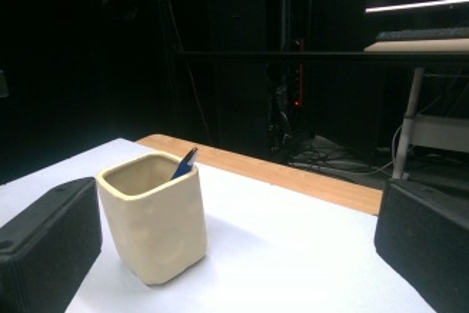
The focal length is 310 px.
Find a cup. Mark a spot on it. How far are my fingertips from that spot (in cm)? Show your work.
Where the fingertips would meet: pixel (227, 189), depth ≈ 11.2 cm
Cup: pixel (155, 217), depth ≈ 27.3 cm
Forward = object depth − fingertip depth = 27.3 − 11.2 = 16.1 cm
Right of the fingertips ≈ -5.1 cm
Down from the fingertips ≈ 3.4 cm
Total distance = √(forward² + right² + down²) = √(16.1² + (-5.1)² + 3.4²) = 17.2 cm
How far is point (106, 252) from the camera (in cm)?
36.7
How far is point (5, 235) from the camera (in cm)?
6.6
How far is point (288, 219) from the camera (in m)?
0.40
